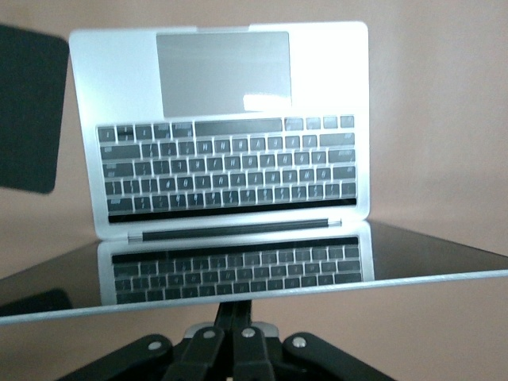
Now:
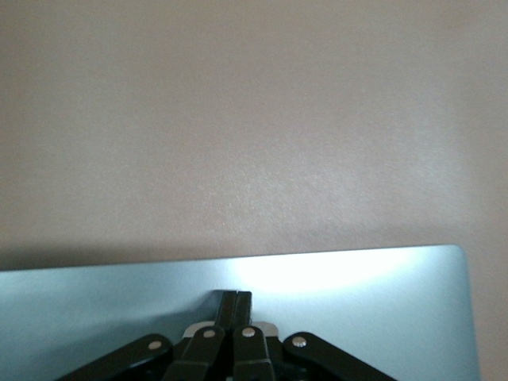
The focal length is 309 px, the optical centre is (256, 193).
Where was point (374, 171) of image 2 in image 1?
out of view
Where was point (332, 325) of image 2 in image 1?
[277, 68]
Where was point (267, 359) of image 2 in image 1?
on the gripper
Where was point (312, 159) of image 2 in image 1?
out of view
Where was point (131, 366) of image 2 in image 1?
on the gripper
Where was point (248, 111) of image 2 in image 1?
out of view
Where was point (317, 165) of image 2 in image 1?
out of view
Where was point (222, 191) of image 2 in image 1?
out of view
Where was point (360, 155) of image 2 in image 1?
out of view
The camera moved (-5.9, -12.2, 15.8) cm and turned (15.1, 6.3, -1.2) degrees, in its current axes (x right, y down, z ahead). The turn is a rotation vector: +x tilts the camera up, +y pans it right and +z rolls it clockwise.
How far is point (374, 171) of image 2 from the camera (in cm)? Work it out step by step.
In image 1: out of view, so can't triangulate
Depth ≈ 21.0 cm
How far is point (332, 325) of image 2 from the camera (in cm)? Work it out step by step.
In image 1: (277, 68)
Lens distortion: small
With the camera's turn undone = (277, 68) rotated by (-15.1, -6.3, 1.2) degrees = (244, 156)
Shift in y = 156 − 325 = -169 px
Pixels from centre = 156 − 193 = -37 px
Depth = (focal length × move down − pixels from centre × move ahead) / shift = (309 × (-12.2) − (-37) × 15.8) / (-169) = (-3769.8 − (-584.6)) / (-169) = -3185.2 / (-169) = 18.8 cm
